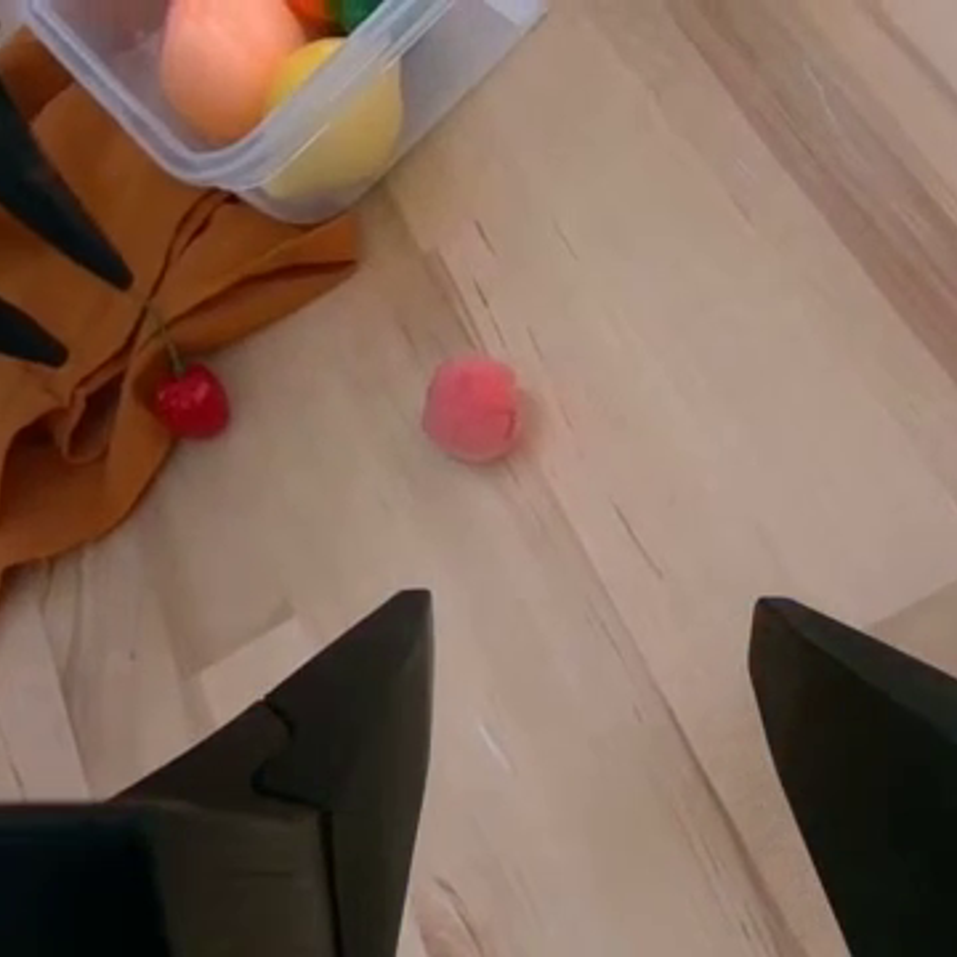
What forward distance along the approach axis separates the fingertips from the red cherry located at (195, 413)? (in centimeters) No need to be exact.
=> The red cherry located at (195, 413) is 18 centimeters ahead.
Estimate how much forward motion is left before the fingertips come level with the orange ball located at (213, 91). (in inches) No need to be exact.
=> About 9 inches along the axis.
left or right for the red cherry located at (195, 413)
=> From what I can see, left.
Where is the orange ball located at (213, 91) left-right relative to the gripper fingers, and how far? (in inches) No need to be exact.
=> I'd say 4 inches to the left.
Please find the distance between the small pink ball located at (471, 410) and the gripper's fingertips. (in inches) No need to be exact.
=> Estimated at 6 inches.
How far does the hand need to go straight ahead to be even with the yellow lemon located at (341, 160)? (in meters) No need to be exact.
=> Estimated 0.21 meters.
